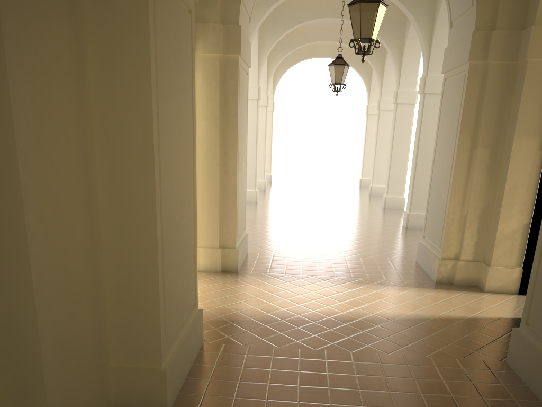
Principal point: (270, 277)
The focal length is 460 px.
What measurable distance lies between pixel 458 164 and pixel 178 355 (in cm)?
574

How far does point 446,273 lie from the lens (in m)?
8.11

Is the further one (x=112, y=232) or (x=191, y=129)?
(x=191, y=129)

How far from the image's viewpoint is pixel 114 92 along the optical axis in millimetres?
3372

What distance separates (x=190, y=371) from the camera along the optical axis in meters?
4.82

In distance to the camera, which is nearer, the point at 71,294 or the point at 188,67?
the point at 71,294

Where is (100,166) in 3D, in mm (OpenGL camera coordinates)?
(-1301, 844, -3534)

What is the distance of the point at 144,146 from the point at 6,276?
1.36m

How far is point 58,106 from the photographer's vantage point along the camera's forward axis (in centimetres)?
294

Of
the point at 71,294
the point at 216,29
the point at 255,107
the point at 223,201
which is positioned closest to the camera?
the point at 71,294

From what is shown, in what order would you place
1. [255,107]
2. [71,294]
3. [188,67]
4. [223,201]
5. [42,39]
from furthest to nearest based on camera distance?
[255,107], [223,201], [188,67], [71,294], [42,39]

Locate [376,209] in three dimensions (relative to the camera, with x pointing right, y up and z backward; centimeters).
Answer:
(374, 241, -1644)

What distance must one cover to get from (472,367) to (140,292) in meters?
3.67

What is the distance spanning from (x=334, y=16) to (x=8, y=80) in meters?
15.2

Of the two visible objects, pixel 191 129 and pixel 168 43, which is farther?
pixel 191 129

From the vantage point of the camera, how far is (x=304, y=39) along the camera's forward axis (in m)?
18.9

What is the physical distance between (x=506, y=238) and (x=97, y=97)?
21.6 feet

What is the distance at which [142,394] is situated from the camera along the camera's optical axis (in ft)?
13.2

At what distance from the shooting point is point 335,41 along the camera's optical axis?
61.8 ft

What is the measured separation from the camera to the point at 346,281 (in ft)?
26.5

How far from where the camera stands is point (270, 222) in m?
13.3

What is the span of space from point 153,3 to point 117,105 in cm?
76

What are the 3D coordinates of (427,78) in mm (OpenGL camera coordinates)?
(4039, 5128, -11969)
